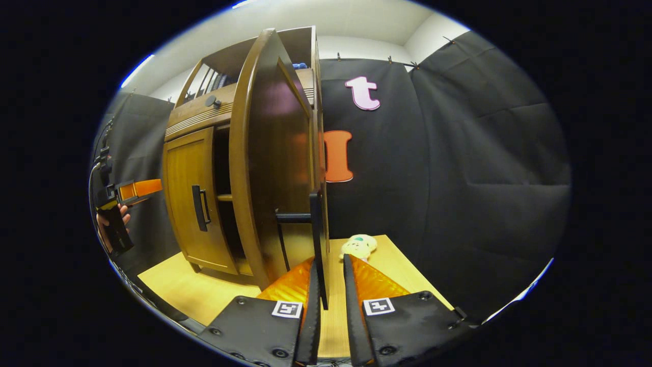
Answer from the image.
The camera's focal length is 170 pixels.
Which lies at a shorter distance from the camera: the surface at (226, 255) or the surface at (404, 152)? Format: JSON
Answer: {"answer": "surface at (226, 255)"}
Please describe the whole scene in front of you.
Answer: A brown wooden cabinet with an open door stands on a light wooden surface, with a small pale soft-looking toy nearby. Black curtains hang behind it, with a pink and an orange letter cutout on them. Your two gripper fingers with orange parts are at the bottom, and a hand holding another device shows at the left.
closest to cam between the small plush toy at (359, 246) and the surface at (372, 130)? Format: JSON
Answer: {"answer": "small plush toy at (359, 246)"}
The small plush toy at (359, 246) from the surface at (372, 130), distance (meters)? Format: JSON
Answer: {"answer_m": 0.666}
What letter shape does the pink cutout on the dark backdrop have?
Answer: The pink cutout is shaped like a lowercase letter t.
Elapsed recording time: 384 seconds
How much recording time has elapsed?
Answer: The elapsed recording time is 384 seconds.
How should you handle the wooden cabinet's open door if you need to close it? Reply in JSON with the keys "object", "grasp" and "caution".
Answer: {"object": "cabinet door", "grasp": "hold or push the dark handle", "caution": "swing it slowly and keep fingers clear of the hinge and door edge"}
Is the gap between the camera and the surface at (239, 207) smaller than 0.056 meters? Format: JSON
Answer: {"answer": false}
